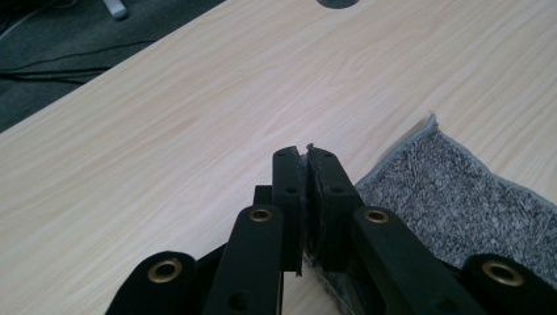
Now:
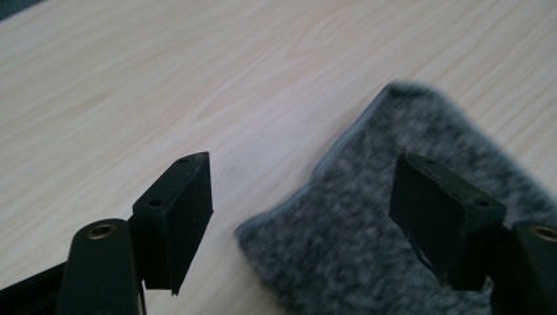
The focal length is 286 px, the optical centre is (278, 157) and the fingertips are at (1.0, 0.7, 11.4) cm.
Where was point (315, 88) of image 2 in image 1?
[353, 108]
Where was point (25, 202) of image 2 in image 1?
[146, 199]
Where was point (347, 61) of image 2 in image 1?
[376, 86]
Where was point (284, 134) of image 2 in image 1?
[333, 143]
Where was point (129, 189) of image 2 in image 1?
[219, 188]
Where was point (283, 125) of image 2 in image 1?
[331, 136]
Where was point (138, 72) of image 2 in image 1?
[215, 102]
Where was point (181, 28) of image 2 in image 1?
[244, 67]
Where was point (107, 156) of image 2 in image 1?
[200, 165]
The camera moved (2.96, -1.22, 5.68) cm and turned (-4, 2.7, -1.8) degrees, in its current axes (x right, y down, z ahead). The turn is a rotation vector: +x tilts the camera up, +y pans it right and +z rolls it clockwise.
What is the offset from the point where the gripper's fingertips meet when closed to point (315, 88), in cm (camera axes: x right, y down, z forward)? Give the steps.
Same point in image 1: (353, 108)
Lens distortion: small
With the camera's turn undone = (353, 108) rotated by (4, -2.7, 1.8) degrees = (342, 90)
Disparity in x = 342 - 315 = 27 px
Pixels from centre = 342 - 278 = 64 px
Depth = (focal length · move right - pixels from centre · move ahead) / disparity = (286 · 2.96 - 64 · 5.68) / 27 = (846.56 - 363.52) / 27 = 483.04 / 27 = 17.9 cm
Right of the camera = (x - centre x) · depth / focal length = (315 - 278) · 17.9 / 286 = 2.3 cm
Down from the camera = (y - centre y) · depth / focal length = (88 - 157) · 17.9 / 286 = -4.3 cm
Offset = (right, down, depth) - fingertips = (2.3, -4.3, 17.9) - (1.0, 0.7, 11.4) = (1.3, -5.0, 6.5) cm
If I closed now, would that point be between the fingertips? no
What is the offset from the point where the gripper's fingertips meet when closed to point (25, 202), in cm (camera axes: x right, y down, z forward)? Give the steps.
Same point in image 1: (146, 199)
Lens distortion: small
With the camera's turn undone = (146, 199) rotated by (4, -2.7, 1.8) degrees = (129, 175)
Disparity in x = 129 - 25 = 104 px
Pixels from centre = 129 - 278 = -149 px
Depth = (focal length · move right - pixels from centre · move ahead) / disparity = (286 · 2.96 - (-149) · 5.68) / 104 = (846.56 - (-846.32)) / 104 = 1692.88 / 104 = 16.3 cm
Right of the camera ≈ -14.6 cm
Down from the camera ≈ 2.6 cm
Offset = (right, down, depth) - fingertips = (-14.6, 2.6, 16.3) - (1.0, 0.7, 11.4) = (-15.6, 1.9, 4.9) cm
If I closed now, would that point be between the fingertips? no
